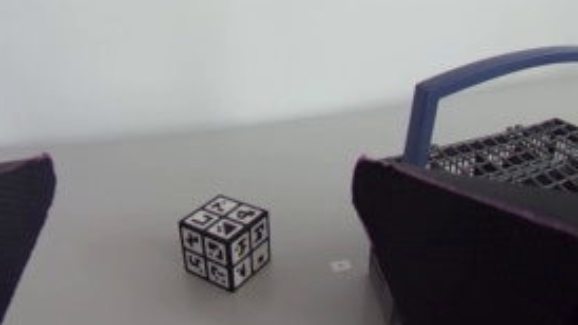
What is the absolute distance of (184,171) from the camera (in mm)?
652

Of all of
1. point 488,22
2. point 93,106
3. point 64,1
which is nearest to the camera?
point 64,1

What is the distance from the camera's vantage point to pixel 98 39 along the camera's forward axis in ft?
2.237

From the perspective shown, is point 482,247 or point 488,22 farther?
point 488,22

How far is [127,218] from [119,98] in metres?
0.267

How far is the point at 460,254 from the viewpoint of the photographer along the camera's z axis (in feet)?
0.262

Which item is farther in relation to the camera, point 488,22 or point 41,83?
point 488,22

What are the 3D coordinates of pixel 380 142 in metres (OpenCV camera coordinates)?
(0.137, -0.026, 0.710)

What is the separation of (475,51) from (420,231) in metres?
0.849

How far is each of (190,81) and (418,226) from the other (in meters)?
0.692

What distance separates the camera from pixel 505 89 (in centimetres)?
86.5

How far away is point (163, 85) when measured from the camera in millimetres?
739

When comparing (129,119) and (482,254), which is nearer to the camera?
(482,254)

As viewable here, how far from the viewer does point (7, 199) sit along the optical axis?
0.083 m

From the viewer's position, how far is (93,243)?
0.495 metres

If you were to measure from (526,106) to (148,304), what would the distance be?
2.291 feet

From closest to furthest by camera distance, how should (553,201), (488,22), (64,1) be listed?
(553,201), (64,1), (488,22)

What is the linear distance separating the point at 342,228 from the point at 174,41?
401 mm

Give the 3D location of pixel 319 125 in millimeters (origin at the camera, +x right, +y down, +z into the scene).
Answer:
(50, -59, 780)

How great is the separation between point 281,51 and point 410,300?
694 mm

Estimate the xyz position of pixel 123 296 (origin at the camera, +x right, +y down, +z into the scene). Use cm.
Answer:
(-14.8, 13.2, 42.2)

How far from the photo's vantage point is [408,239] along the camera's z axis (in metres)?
0.098

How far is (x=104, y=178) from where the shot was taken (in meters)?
0.629
